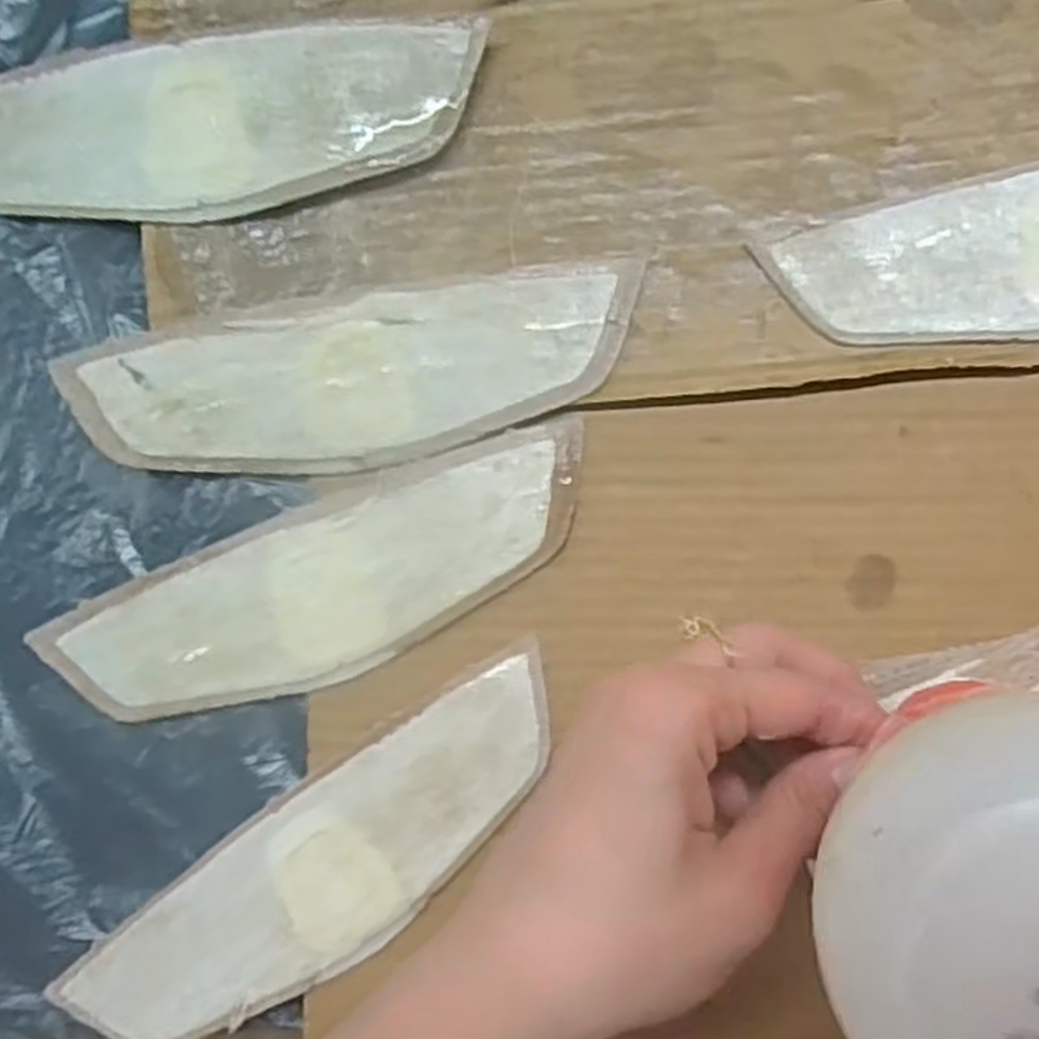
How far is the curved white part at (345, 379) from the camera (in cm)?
30.0
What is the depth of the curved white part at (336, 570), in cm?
30.3
